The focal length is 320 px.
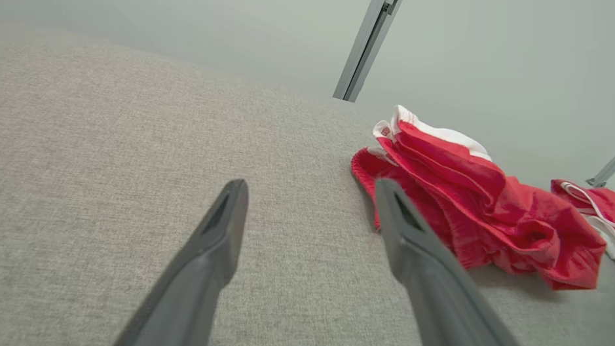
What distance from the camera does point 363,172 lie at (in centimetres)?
25.6

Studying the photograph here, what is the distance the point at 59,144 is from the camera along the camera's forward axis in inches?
7.79

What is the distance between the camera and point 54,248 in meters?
0.156

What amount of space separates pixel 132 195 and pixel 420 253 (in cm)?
16.9

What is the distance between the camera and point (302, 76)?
1.963 feet

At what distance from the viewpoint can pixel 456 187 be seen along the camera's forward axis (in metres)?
0.219

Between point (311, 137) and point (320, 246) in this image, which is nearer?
point (320, 246)

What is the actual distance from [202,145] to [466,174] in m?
0.186

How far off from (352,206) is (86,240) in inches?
6.31

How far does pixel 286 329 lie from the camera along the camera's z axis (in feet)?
0.539

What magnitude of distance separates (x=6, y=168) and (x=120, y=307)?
0.107 m

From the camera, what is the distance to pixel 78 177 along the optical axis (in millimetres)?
186

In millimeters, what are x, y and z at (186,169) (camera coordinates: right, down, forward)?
(-80, -2, 215)

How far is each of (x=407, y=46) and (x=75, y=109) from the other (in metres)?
0.533

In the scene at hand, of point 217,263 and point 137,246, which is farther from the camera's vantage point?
point 137,246

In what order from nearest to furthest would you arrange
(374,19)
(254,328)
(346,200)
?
(254,328)
(346,200)
(374,19)

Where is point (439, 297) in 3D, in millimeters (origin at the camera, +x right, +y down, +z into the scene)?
(28, 26, 69)

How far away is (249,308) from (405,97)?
0.574 metres

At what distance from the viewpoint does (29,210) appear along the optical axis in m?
0.164

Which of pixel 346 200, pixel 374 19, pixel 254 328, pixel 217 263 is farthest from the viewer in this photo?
pixel 374 19

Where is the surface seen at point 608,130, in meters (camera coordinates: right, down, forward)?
(0.720, -0.100, 0.724)

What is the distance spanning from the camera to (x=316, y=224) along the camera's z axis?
8.49 inches

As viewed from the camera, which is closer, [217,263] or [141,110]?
[217,263]
